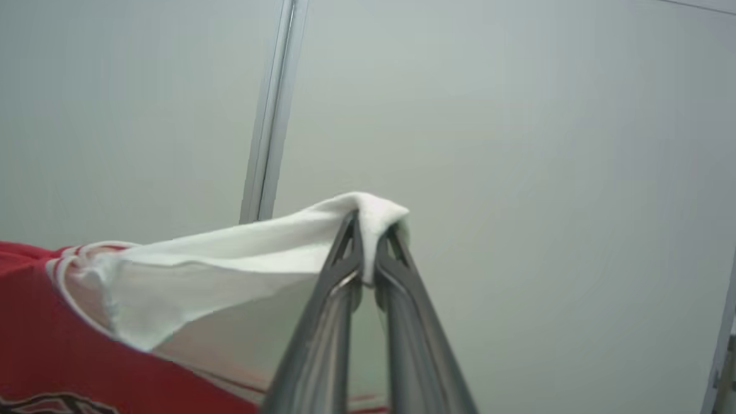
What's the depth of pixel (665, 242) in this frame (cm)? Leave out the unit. 64.0
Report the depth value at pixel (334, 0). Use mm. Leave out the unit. 680
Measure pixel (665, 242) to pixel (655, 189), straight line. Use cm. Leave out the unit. 11.7
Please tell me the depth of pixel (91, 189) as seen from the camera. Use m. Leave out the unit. 0.681
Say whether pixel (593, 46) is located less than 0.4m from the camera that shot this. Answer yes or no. no
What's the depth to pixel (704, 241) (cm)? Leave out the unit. 63.6
